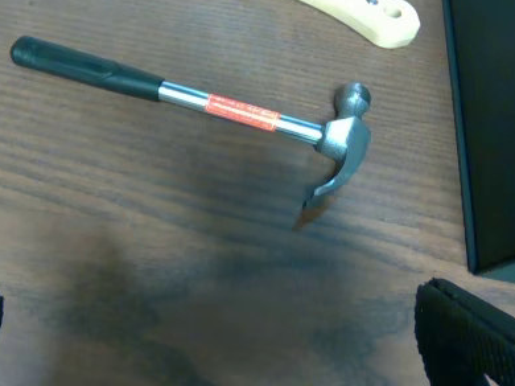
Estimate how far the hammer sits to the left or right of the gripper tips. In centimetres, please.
right by 6.0
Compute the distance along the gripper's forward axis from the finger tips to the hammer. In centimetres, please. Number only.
10.7
